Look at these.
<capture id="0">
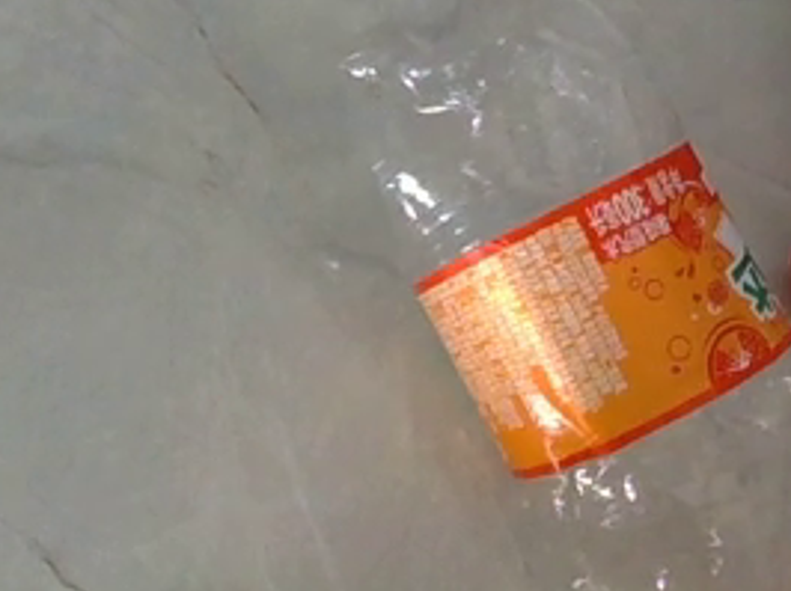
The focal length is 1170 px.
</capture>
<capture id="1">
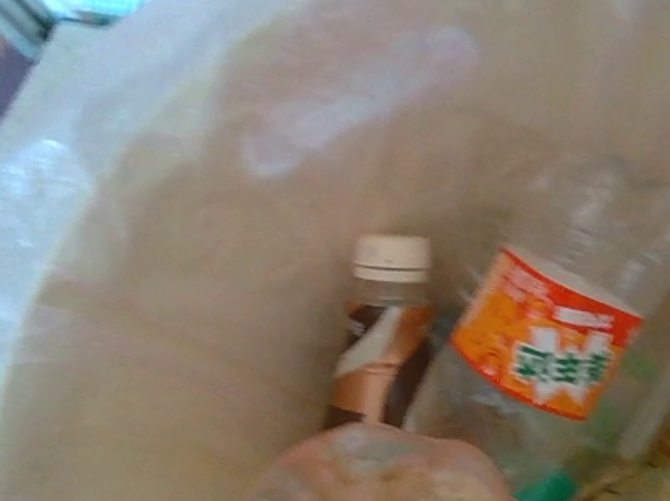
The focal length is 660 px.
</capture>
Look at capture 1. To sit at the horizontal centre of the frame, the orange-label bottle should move left.
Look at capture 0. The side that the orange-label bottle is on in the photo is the right.
